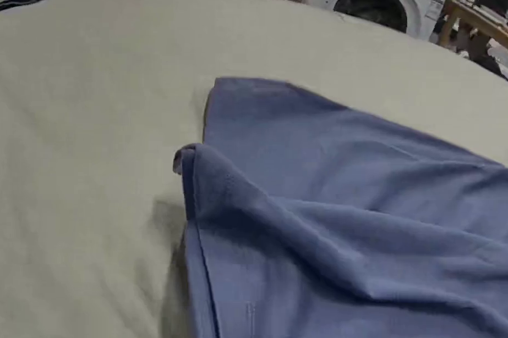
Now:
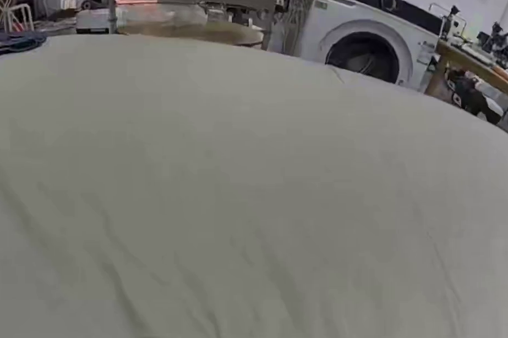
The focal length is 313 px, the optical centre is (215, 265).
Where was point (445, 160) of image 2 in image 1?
[451, 97]
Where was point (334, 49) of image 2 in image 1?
[340, 4]
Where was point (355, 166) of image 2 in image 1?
[359, 88]
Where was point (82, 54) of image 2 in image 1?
[88, 3]
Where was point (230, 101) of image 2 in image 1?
[235, 34]
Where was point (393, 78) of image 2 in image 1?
[403, 31]
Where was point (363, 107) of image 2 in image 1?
[368, 46]
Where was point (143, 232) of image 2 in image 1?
[151, 127]
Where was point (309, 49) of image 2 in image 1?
[315, 3]
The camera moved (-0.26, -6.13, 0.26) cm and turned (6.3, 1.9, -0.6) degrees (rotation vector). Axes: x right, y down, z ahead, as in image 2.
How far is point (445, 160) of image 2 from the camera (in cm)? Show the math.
Same point in image 1: (451, 97)
Lens distortion: too large to triangulate
Depth by eye ~ 44.4 cm
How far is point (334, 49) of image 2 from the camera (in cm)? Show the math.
Same point in image 1: (340, 4)
Lens distortion: too large to triangulate
Depth by eye ~ 105.6 cm
